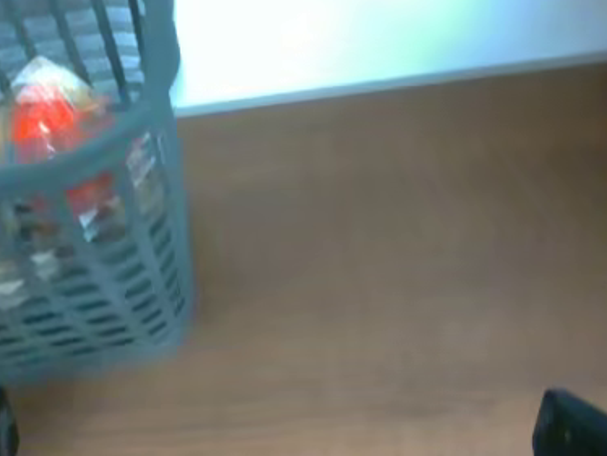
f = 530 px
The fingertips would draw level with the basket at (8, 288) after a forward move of 19.4 centimetres.
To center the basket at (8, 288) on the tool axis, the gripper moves 16.0 centimetres left and 9.4 centimetres down.
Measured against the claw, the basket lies left.
